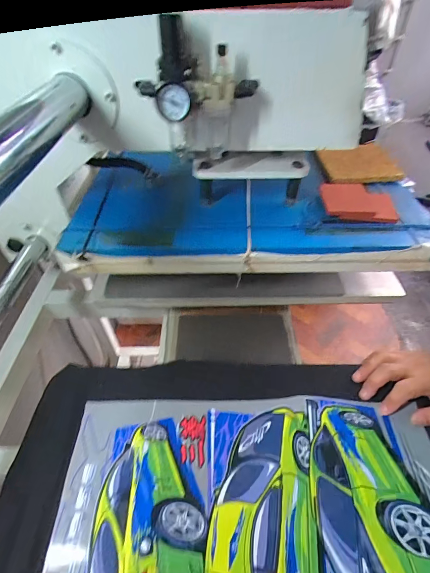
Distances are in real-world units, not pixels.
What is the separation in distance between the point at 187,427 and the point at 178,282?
0.255 m

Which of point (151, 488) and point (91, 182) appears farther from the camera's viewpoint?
point (91, 182)

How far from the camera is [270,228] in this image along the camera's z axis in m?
0.468

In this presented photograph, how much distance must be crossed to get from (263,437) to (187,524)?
123 mm

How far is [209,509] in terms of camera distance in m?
0.322

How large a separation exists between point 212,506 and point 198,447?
61mm

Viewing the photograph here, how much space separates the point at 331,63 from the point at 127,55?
9.82 inches

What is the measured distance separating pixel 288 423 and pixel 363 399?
0.110m

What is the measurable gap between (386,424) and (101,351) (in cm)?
99.3

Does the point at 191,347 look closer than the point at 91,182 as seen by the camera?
No

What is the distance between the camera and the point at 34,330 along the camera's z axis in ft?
3.015

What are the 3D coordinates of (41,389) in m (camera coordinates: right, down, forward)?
(-0.554, 0.330, 0.949)

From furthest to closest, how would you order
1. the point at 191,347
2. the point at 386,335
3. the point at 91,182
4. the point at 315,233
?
the point at 386,335
the point at 191,347
the point at 91,182
the point at 315,233

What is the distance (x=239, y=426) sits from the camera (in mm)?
379

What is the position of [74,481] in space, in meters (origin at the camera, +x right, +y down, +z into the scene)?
(-0.160, 0.224, 0.341)

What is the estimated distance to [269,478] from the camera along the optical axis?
34.1 centimetres

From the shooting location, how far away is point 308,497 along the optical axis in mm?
328

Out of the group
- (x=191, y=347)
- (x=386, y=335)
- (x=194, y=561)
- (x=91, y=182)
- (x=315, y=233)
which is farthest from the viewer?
(x=386, y=335)

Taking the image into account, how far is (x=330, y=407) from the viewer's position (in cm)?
39.5

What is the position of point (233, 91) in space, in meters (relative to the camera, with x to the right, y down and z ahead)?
(0.022, -0.230, 0.351)

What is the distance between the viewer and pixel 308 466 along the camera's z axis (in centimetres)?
34.8

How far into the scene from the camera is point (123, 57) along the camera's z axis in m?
0.357

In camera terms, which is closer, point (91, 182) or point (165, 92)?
point (165, 92)
